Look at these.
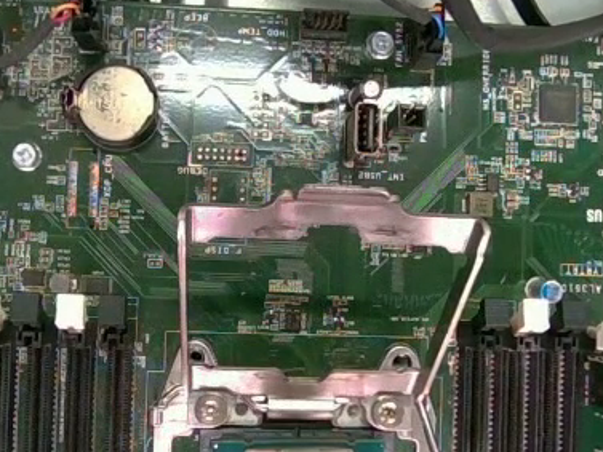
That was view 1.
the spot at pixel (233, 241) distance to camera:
17.1 cm
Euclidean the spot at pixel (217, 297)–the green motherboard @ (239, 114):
5.1 cm
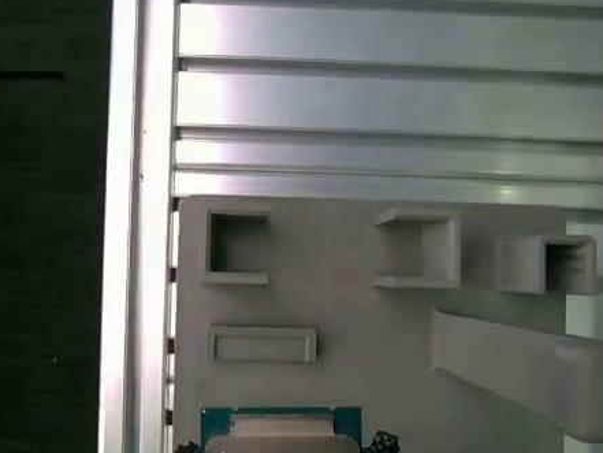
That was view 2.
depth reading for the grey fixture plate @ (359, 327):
30.2 cm
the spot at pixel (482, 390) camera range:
30.9 cm
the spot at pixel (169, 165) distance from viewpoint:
30.3 cm
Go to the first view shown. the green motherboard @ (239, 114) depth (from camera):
17.6 cm
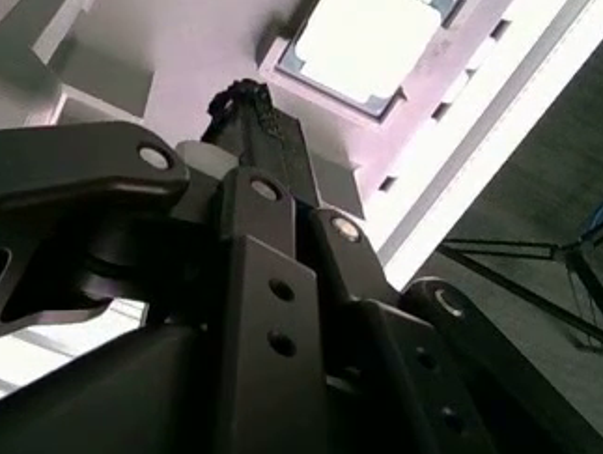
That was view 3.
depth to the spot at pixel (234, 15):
27.8 cm
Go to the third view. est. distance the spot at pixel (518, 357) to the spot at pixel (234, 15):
19.5 cm
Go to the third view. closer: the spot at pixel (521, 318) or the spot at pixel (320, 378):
The spot at pixel (320, 378)
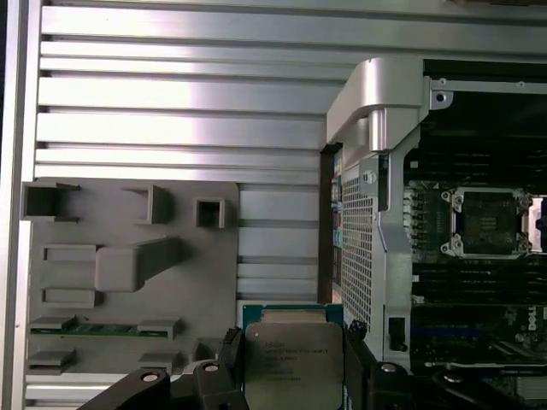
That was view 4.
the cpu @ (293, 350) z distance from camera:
14.7 cm
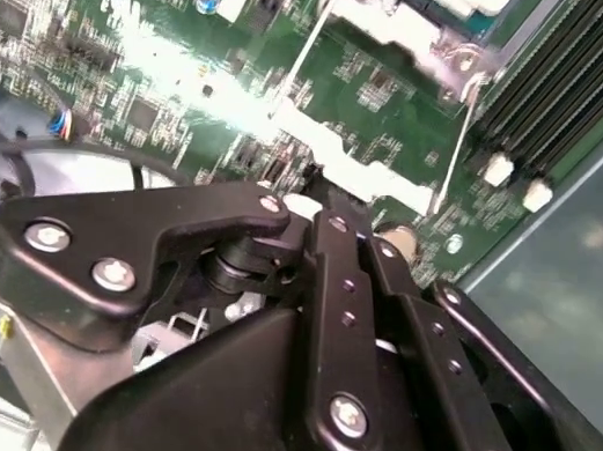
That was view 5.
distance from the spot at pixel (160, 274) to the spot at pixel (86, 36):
12.7 cm
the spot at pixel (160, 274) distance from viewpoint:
9.8 cm
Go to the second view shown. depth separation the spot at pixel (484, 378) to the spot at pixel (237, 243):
4.9 cm
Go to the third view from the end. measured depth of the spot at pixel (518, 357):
12.2 cm
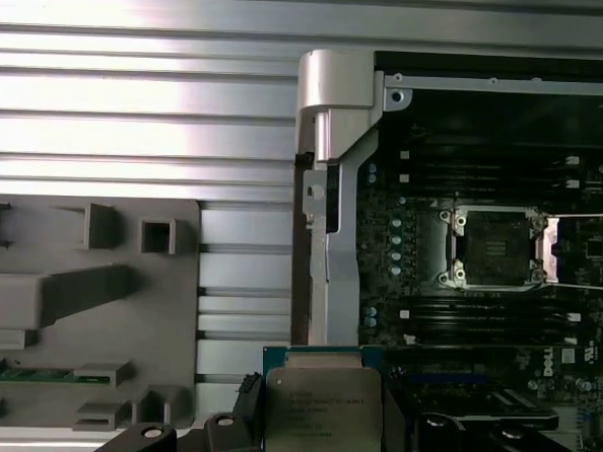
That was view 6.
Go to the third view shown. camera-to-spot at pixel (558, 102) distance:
125.8 cm
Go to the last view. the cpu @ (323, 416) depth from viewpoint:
14.5 cm
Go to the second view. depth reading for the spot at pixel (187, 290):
29.3 cm
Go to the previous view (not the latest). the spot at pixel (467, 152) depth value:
19.0 cm
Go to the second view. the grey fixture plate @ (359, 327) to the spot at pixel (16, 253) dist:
99.8 cm
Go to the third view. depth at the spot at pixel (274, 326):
8.9 cm
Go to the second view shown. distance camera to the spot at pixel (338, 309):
30.2 cm
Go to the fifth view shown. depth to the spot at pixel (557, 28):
16.4 cm
